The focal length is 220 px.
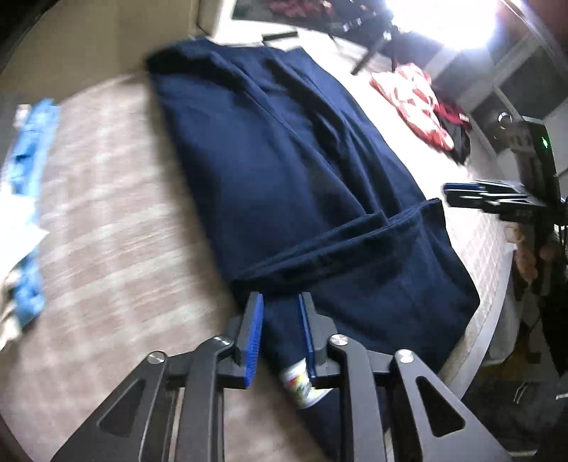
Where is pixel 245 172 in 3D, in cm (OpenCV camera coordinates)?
(-2.6, -5.1, 15.9)

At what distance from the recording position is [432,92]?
0.328 meters

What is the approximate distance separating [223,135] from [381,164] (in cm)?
17.0

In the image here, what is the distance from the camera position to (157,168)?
165mm

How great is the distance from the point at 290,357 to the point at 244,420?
0.070 m

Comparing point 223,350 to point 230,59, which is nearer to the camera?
point 223,350

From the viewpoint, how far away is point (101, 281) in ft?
0.407

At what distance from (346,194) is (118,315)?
0.693 feet

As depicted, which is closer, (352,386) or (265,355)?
(352,386)

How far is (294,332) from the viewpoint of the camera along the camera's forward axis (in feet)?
0.453

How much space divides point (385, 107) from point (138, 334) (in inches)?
19.29

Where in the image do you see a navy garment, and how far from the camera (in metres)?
[284,160], 0.174 metres

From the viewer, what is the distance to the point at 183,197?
0.540ft

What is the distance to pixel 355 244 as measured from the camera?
0.165 meters

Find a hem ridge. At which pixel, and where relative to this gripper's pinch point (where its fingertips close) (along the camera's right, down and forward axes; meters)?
(337, 245), offset (0.044, -0.031, 0.031)

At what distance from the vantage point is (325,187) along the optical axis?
0.597 feet

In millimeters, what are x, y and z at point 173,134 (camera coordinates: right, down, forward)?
(-97, -96, 165)

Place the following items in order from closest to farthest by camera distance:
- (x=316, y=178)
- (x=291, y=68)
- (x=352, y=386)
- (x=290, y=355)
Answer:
(x=352, y=386) → (x=290, y=355) → (x=316, y=178) → (x=291, y=68)

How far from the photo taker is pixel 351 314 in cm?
15.5
